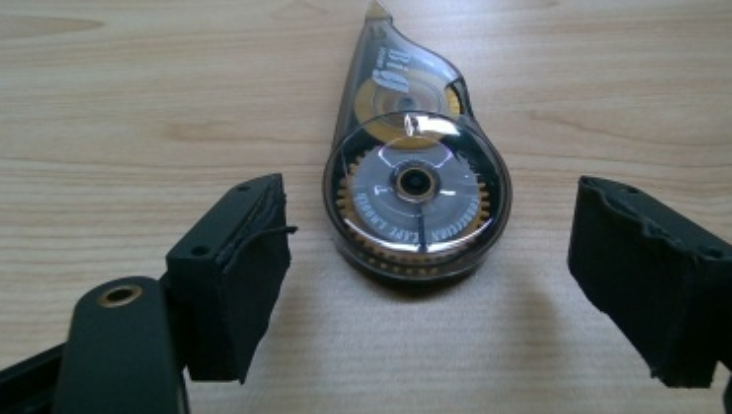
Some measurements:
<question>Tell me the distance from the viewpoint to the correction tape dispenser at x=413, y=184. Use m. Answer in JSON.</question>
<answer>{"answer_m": 0.107}</answer>
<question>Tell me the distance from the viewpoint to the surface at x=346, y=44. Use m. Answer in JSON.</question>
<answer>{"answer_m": 0.154}</answer>
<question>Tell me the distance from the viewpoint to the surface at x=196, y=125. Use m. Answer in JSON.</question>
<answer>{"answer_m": 0.137}</answer>
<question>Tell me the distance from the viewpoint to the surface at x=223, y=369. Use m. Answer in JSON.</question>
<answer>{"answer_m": 0.070}</answer>
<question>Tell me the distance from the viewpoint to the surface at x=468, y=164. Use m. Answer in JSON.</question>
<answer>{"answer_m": 0.111}</answer>
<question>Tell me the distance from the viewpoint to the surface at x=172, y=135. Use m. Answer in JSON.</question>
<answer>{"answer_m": 0.135}</answer>
